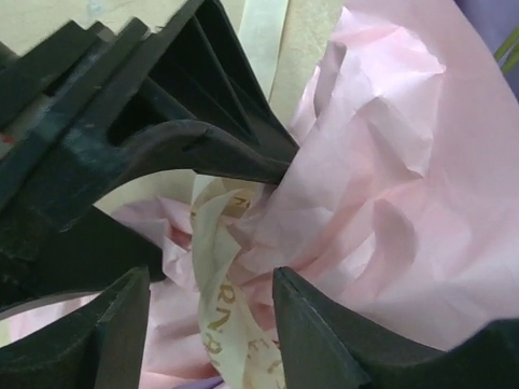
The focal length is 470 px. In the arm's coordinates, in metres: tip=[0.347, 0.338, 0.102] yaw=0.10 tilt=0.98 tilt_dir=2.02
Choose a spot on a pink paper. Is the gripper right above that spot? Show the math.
Pink paper: pixel (360, 223)
Where the gripper would land: (242, 271)
Gap right in the image ≈ 0.044 m
Gap up in the image ≈ 0.016 m
Image right, in the arm's axes = (cos(yaw), sin(yaw)) = (cos(0.10), sin(0.10)) = (0.995, 0.100)
Image up, in the arm's axes = (-sin(yaw), cos(yaw)) = (-0.100, 0.995)
Move = gap right × image right + gap up × image up = 0.044 × (0.995, 0.100) + 0.016 × (-0.100, 0.995) = (0.042, 0.020) m
New position = tip + move = (0.347, 0.338) + (0.042, 0.020) = (0.389, 0.358) m
Distance to move = √(0.042² + 0.020²) = 0.047 m
Lined up (within 0.02 m)? 0.047 ≥ 0.02, so no
